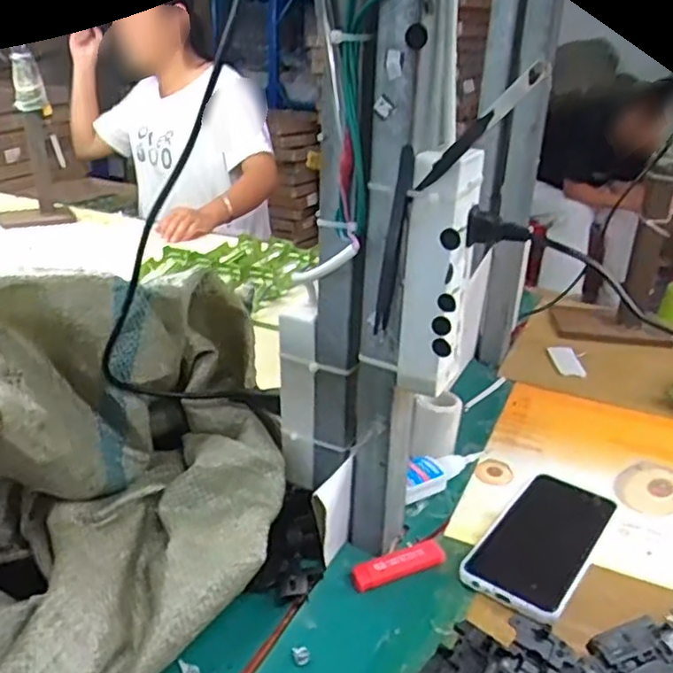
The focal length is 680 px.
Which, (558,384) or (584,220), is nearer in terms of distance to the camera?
(558,384)

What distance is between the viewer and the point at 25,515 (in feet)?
1.661

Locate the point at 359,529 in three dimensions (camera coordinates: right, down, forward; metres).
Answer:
(0.018, 0.154, 0.542)

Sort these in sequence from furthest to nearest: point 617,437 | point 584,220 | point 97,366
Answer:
point 584,220
point 617,437
point 97,366

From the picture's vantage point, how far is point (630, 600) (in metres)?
0.516

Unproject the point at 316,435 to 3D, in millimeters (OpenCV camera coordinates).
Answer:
(-16, 78, 538)

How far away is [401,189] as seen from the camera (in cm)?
42.0

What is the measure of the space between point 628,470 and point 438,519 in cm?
21.5

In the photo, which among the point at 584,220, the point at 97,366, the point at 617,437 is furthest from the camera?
the point at 584,220

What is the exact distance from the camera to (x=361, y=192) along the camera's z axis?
0.436m

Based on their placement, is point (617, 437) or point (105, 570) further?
point (617, 437)

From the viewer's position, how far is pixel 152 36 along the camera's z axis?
1.576m

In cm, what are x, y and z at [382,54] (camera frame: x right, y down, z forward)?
(2.7, -16.6, 39.9)

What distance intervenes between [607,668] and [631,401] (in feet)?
1.472

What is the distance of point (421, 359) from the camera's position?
18.08 inches

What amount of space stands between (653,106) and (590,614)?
6.793 feet

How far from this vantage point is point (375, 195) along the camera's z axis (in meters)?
0.431

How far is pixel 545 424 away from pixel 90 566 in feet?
1.638

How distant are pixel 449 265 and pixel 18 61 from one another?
1.125 metres

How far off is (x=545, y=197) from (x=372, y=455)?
2.346 meters

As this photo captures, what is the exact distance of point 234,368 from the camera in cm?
62.0

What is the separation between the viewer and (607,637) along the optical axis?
0.458 metres

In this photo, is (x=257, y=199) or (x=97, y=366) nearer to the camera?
(x=97, y=366)
